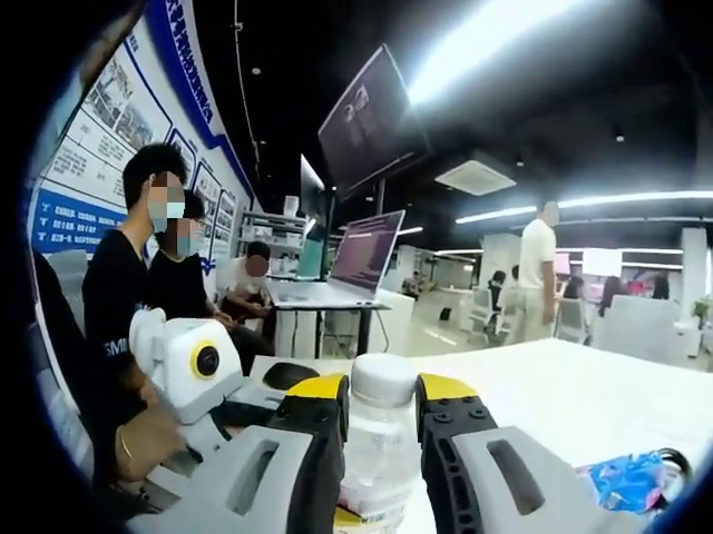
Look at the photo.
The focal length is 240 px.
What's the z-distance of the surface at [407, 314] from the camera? Maybe 1.96 m.
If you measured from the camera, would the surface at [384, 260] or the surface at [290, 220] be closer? I'd say the surface at [384, 260].
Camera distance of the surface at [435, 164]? Its depth is about 3.22 m.
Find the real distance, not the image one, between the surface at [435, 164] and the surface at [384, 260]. My estimate is 3.18 m.
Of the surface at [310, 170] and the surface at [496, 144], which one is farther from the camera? The surface at [496, 144] is more distant.
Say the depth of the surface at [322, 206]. It's roughly 1.56 m from the lens.
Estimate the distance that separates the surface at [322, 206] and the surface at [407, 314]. Estimated: 1.11 m.
